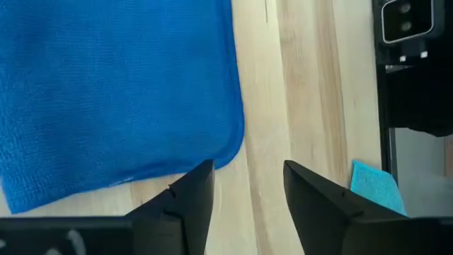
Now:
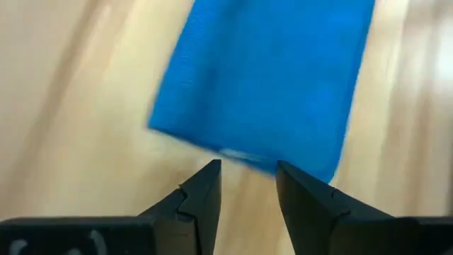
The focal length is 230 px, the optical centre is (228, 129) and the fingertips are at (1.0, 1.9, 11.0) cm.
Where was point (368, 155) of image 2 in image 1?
[274, 116]
